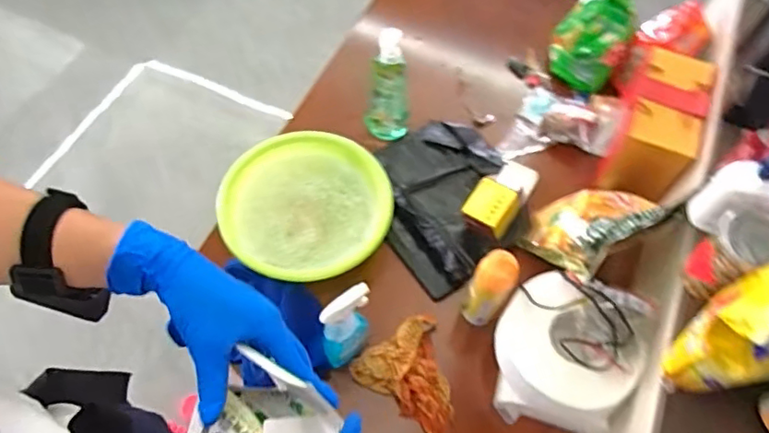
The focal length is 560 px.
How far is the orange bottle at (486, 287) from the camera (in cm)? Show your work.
Edges: (512, 253), (466, 321)
True span: about 14.6 cm
Span in the image = sqrt((512 - 466)^2 + (321 - 253)^2) = 82 px
Depth = focal length * true span / span in the image = 560 * 14.6 / 82 = 99.7 cm
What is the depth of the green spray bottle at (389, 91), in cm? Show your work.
Edges: (386, 27), (386, 141)
True span: about 24.0 cm
Span in the image = 141 - 27 = 114 px
Depth = focal length * true span / span in the image = 560 * 24.0 / 114 = 117.9 cm
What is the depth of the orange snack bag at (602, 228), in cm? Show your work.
Edges: (517, 245), (667, 212)
True span: about 29.8 cm
Span in the image = sqrt((667 - 517)^2 + (245 - 212)^2) = 154 px
Depth = focal length * true span / span in the image = 560 * 29.8 / 154 = 108.4 cm
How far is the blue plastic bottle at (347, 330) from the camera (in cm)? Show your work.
Edges: (345, 290), (343, 366)
True span: about 12.8 cm
Span in the image = sqrt((345 - 343)^2 + (366 - 290)^2) = 76 px
Depth = focal length * true span / span in the image = 560 * 12.8 / 76 = 94.3 cm
